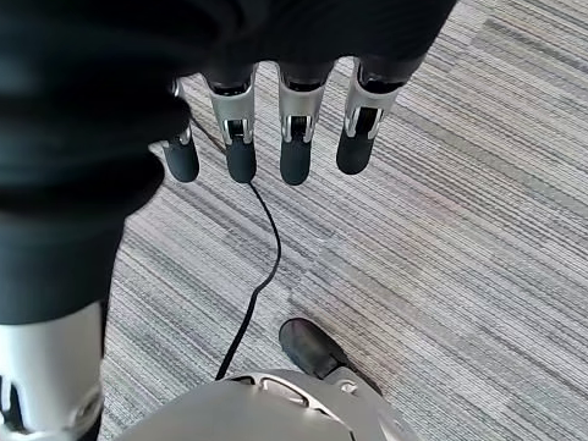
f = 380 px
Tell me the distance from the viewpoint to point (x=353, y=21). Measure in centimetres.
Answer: About 8.4 cm.
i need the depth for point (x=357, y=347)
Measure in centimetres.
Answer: Somewhere near 55.9 cm.
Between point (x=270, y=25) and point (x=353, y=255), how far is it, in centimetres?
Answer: Straight line: 52.9 cm.
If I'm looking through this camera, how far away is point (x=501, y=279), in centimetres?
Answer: Around 57.5 cm.
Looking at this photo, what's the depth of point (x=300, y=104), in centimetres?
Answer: I'd estimate 15.9 cm.
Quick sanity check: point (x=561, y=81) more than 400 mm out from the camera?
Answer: yep
